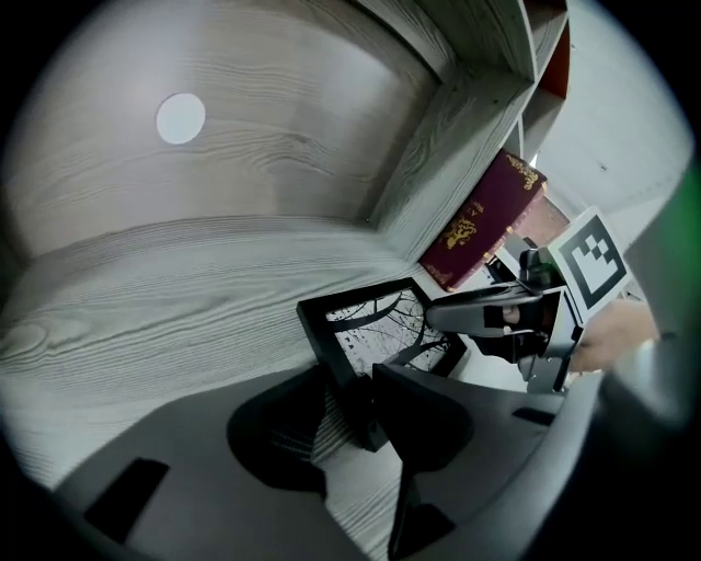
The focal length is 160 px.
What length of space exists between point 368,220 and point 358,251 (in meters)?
0.123

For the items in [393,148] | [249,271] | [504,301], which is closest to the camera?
[504,301]

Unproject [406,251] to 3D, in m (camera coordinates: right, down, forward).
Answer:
(0.095, -0.050, 0.269)

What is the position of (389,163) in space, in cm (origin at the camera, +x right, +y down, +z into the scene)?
(6.6, -19.9, 24.2)

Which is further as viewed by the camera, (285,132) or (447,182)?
(447,182)

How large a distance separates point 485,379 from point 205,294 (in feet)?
1.013

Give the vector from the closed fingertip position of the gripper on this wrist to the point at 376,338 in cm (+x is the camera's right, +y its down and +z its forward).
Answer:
(1.3, -0.7, 1.9)

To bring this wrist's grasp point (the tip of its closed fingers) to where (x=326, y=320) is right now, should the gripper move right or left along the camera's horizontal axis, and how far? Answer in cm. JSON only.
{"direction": "left", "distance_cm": 2.6}

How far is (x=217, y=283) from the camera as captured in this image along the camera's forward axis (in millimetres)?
116

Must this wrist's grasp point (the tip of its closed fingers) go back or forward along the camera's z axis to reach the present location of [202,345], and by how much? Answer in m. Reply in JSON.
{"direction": "back", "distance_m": 0.027}

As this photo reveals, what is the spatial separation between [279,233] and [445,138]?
0.267 meters

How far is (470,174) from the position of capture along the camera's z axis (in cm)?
16.6

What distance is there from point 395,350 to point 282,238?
0.170m

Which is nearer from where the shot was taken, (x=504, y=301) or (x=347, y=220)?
(x=504, y=301)

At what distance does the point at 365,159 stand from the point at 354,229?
11.3 centimetres

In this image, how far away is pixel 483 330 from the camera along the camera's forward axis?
0.389 feet

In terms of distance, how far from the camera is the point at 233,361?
0.088 metres

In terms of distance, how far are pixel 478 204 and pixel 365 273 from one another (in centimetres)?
19.2

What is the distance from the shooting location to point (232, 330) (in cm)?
10.0

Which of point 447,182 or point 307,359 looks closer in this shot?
point 307,359

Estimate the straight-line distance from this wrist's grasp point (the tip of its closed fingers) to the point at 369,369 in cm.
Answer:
1.5

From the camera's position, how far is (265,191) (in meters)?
0.180

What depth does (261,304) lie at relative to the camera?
0.122 meters

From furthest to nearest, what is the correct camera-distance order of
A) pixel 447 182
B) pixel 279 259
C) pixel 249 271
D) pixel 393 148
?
pixel 393 148 > pixel 447 182 > pixel 279 259 > pixel 249 271

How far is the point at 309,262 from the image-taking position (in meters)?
0.176

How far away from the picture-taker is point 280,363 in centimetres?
10.0

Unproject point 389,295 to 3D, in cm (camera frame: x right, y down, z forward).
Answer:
(4.0, 1.5, 16.8)
